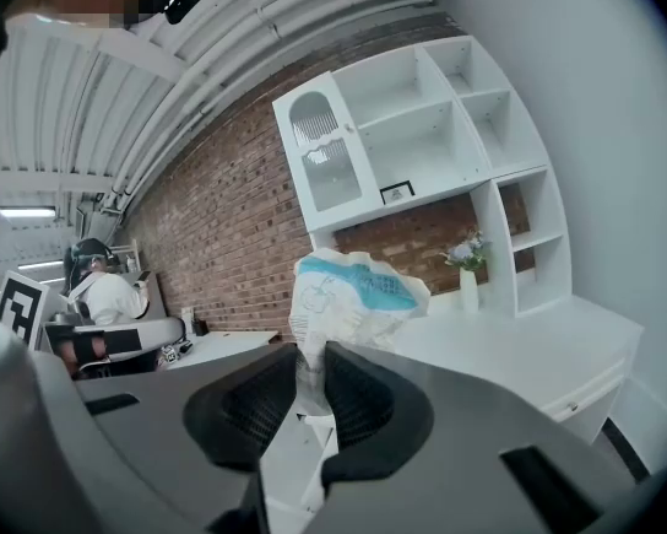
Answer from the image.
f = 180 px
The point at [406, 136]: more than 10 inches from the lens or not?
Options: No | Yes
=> Yes
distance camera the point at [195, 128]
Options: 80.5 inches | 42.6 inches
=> 42.6 inches
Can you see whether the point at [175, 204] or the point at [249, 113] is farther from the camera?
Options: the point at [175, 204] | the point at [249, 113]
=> the point at [175, 204]
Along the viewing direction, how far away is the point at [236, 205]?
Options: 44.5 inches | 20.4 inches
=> 44.5 inches
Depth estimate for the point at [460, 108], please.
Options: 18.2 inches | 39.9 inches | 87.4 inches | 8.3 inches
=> 18.2 inches
